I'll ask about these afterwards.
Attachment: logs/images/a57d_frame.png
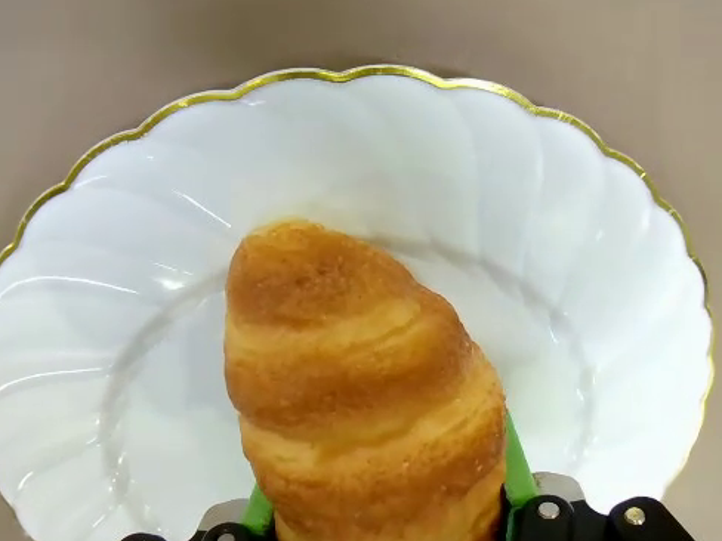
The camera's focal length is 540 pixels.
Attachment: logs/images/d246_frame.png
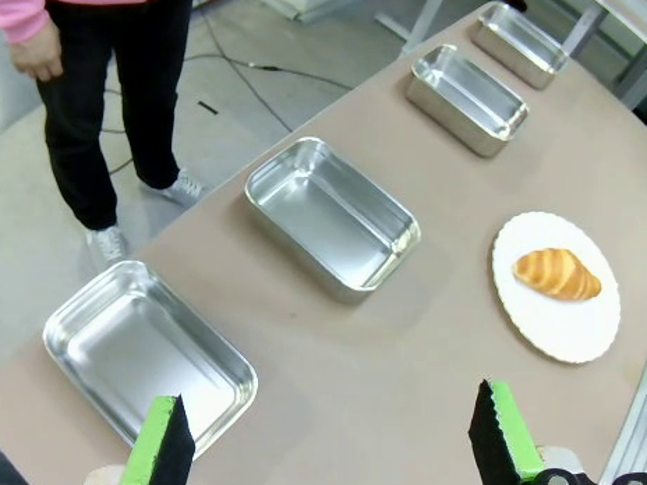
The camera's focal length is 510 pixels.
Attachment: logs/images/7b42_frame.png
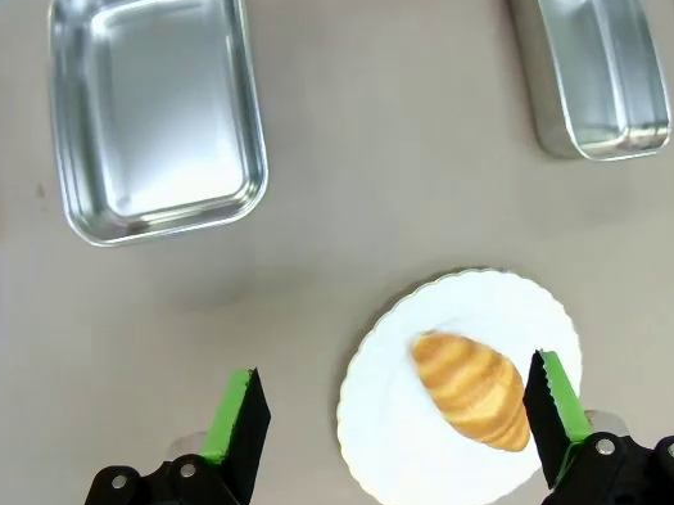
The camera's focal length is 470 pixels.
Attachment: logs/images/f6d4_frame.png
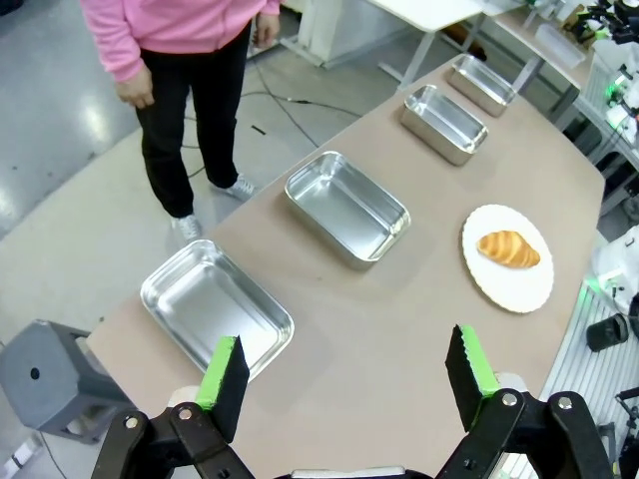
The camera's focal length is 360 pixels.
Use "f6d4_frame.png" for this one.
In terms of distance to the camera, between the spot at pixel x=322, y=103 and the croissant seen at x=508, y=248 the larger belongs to the spot at pixel x=322, y=103.
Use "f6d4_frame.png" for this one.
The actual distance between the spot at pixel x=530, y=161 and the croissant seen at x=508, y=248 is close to 348 mm.
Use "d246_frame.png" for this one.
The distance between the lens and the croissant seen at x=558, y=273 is 610 mm.
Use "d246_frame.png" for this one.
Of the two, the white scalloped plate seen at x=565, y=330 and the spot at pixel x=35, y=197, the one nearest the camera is the white scalloped plate seen at x=565, y=330.
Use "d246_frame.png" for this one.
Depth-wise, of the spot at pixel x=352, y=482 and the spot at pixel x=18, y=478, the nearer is the spot at pixel x=352, y=482.
